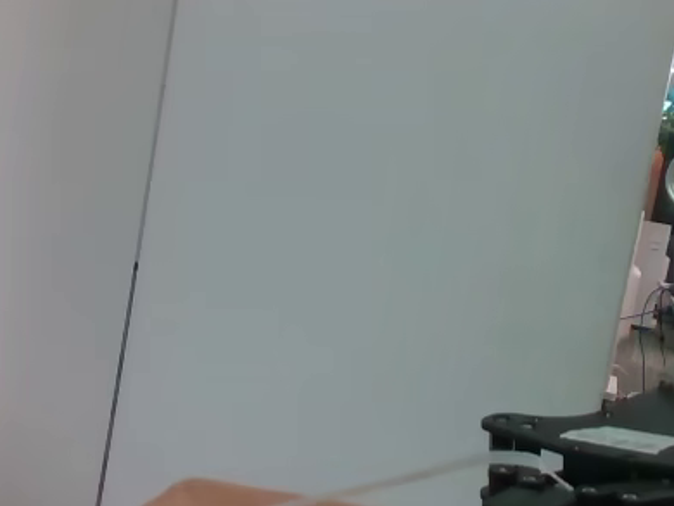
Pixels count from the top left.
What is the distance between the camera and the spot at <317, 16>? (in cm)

82.2cm.

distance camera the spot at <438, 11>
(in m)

0.787m.

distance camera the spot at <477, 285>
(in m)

0.792m.

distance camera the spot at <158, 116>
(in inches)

34.5in.

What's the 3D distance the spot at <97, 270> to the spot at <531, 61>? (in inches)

14.9in.

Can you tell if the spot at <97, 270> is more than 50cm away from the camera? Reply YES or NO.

YES.

